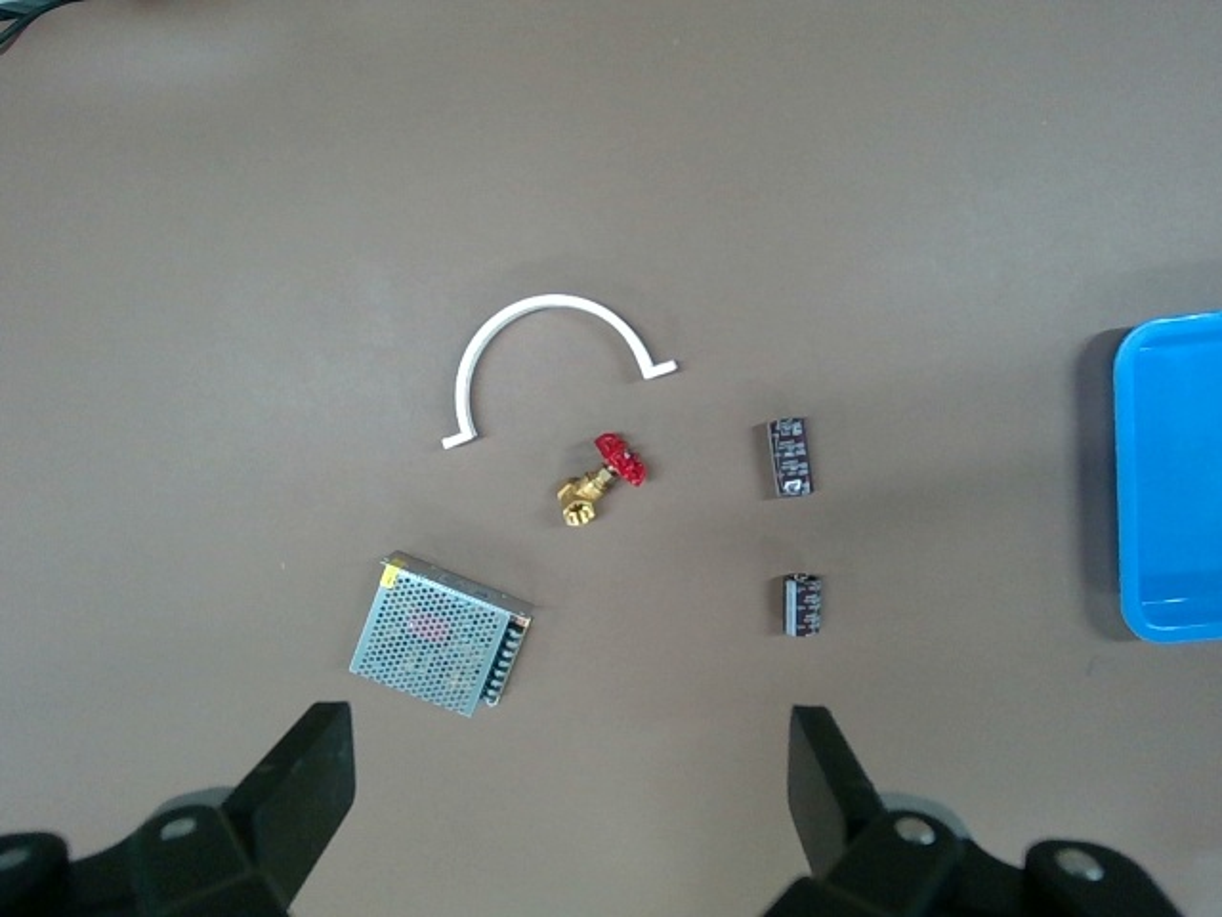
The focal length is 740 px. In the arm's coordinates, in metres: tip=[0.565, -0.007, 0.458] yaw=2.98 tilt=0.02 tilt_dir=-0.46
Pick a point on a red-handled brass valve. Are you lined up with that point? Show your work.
Red-handled brass valve: pixel (583, 491)
Where the gripper would land: (617, 495)
Gap right in the image: about -0.027 m
Gap up in the image: about 0.007 m
Image right, in the arm's axes = (cos(yaw), sin(yaw)) = (cos(2.98), sin(2.98)) = (-0.987, 0.161)
Image up, in the arm's axes = (-sin(yaw), cos(yaw)) = (-0.161, -0.987)
Move = gap right * image right + gap up * image up = -0.027 * (-0.987, 0.161) + 0.007 * (-0.161, -0.987) = (0.026, -0.011) m
New position = tip + move = (0.565, -0.007) + (0.026, -0.011) = (0.591, -0.018) m
Length of the move = sqrt(0.026^2 + (-0.011)^2) = 0.028 m
Lined up (within 0.02 m)? 0.028 >= 0.02, so no
